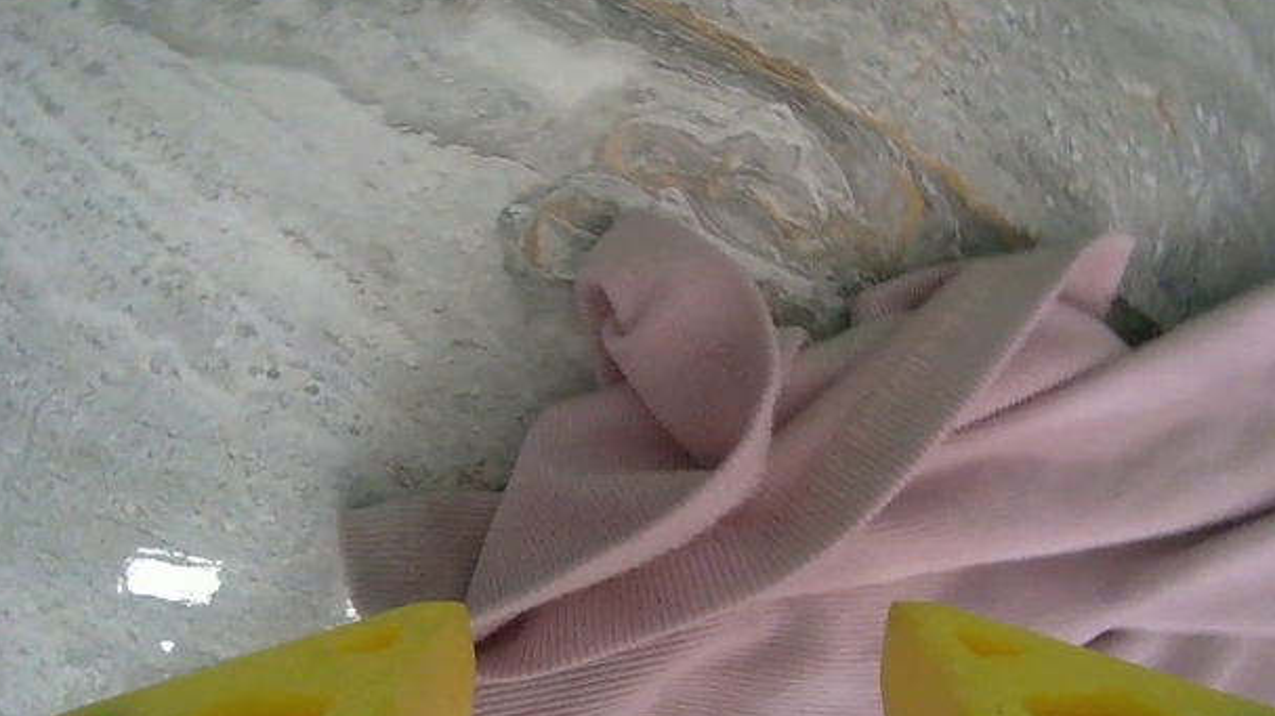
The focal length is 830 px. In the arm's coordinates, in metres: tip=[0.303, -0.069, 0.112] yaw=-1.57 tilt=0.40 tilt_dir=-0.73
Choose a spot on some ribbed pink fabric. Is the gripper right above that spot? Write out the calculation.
Ribbed pink fabric: pixel (690, 559)
Where the gripper would land: (575, 459)
Error right in the picture ≈ 0.019 m
Error up in the picture ≈ -0.017 m
Picture right, in the arm's axes = (cos(yaw), sin(yaw)) = (cos(-1.57), sin(-1.57)) = (0.001, -1.000)
Picture up, in the arm's axes = (-sin(yaw), cos(yaw)) = (1.000, 0.001)
Move = error right × picture right + error up × picture up = 0.019 × (0.001, -1.000) + (-0.017) × (1.000, 0.001) = (-0.017, -0.019) m
Target = tip + move = (0.303, -0.069) + (-0.017, -0.019) = (0.286, -0.088) m
Length of the move = √((-0.017)² + (-0.019)²) = 0.025 m
Lined up (within 0.02 m)? 0.025 ≥ 0.02, so no
